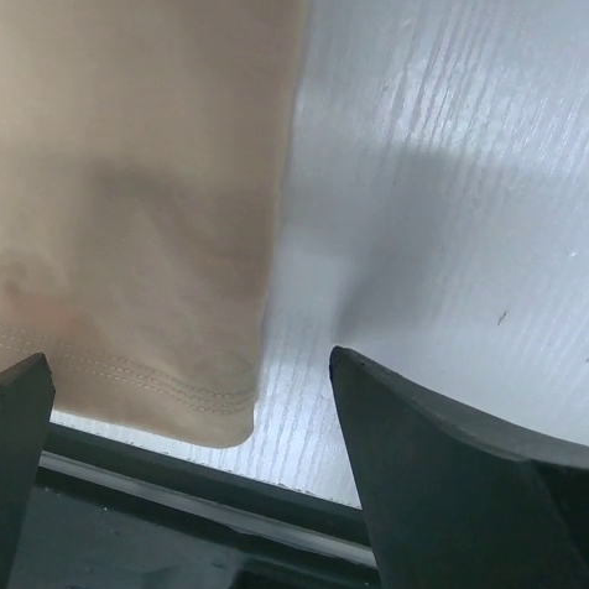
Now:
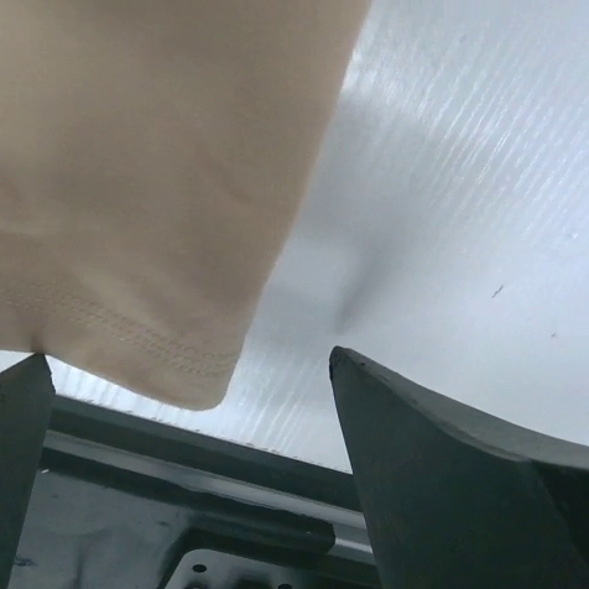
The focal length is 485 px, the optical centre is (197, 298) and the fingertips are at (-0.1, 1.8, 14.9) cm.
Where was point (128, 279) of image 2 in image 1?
[141, 331]
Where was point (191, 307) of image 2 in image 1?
[196, 351]
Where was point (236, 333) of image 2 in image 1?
[240, 372]
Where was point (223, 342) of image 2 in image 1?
[229, 381]
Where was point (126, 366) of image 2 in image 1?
[154, 411]
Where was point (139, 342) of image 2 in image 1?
[161, 388]
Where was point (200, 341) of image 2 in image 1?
[209, 382]
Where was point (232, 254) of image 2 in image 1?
[226, 301]
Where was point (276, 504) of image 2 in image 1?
[329, 550]
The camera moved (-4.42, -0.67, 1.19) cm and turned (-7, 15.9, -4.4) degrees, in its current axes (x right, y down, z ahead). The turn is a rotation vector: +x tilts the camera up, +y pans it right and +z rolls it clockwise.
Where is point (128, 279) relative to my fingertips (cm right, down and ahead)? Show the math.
Same point in image 1: (141, 331)
Lens distortion: small
Corrected for the turn = (141, 331) rotated by (7, -15.9, 4.4) degrees = (-4, 261)
Shift in x = -4 − 128 = -132 px
Pixels from centre = -4 − 197 = -201 px
Depth = (focal length × move right − pixels from centre × move ahead) ÷ shift = (485 × (-4.42) − (-201) × 1.19) ÷ (-132) = (-2143.7 − (-239.19)) ÷ (-132) = -1904.51 ÷ (-132) = 14.4 cm
Right of the camera = (x − centre x) × depth ÷ focal length = (128 − 197) × 14.4 ÷ 485 = -2.0 cm
Down from the camera = (y − centre y) × depth ÷ focal length = (279 − 298) × 14.4 ÷ 485 = -0.6 cm
Offset = (right, down, depth) − fingertips = (-2.0, -0.6, 14.4) − (-0.1, 1.8, 14.9) = (-1.9, -2.4, -0.5) cm
Would the fingertips close on that exact spot? no
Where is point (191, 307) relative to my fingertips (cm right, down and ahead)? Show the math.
Same point in image 1: (196, 351)
Lens distortion: small
Corrected for the turn = (196, 351) rotated by (7, -15.9, 4.4) degrees = (56, 287)
Shift in x = 56 − 191 = -135 px
Pixels from centre = 56 − 197 = -141 px
Depth = (focal length × move right − pixels from centre × move ahead) ÷ shift = (485 × (-4.42) − (-141) × 1.19) ÷ (-135) = (-2143.7 − (-167.79)) ÷ (-135) = -1975.91 ÷ (-135) = 14.6 cm
Right of the camera = (x − centre x) × depth ÷ focal length = (191 − 197) × 14.6 ÷ 485 = -0.2 cm
Down from the camera = (y − centre y) × depth ÷ focal length = (307 − 298) × 14.6 ÷ 485 = 0.3 cm
Offset = (right, down, depth) − fingertips = (-0.2, 0.3, 14.6) − (-0.1, 1.8, 14.9) = (-0.1, -1.5, -0.3) cm
Would the fingertips close on that exact spot? maybe
